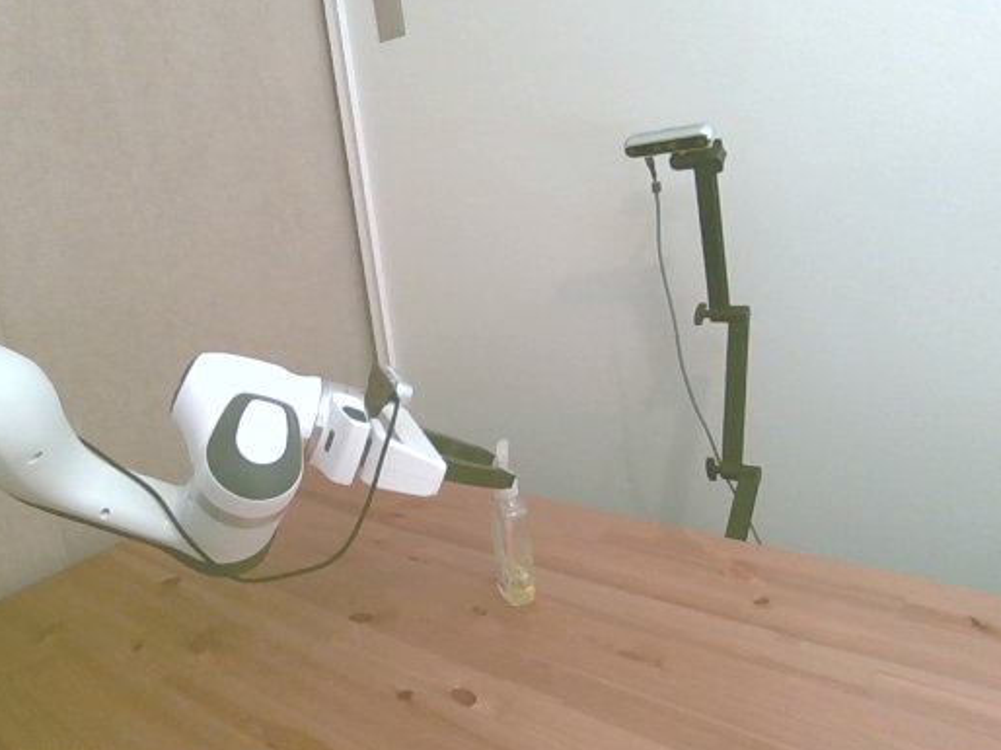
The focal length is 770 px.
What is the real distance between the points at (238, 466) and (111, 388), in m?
0.13
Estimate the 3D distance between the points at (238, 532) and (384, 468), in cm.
15.0
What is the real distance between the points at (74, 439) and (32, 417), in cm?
3.0
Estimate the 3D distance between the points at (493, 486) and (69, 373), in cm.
44.9
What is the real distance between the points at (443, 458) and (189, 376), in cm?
25.9
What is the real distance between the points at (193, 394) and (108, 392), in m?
0.18
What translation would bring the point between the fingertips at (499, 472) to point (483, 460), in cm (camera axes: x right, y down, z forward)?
-1.6, -1.0, 2.3
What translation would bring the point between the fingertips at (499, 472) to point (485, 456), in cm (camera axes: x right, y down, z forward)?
-1.3, -1.5, 2.3
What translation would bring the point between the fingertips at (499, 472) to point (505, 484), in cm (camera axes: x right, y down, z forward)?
0.3, 0.8, -3.5
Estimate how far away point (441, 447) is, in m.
0.86
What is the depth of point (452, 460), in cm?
78.3
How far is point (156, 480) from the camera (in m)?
0.57
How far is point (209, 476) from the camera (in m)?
0.61
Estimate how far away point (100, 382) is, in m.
0.53
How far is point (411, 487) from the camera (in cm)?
72.3
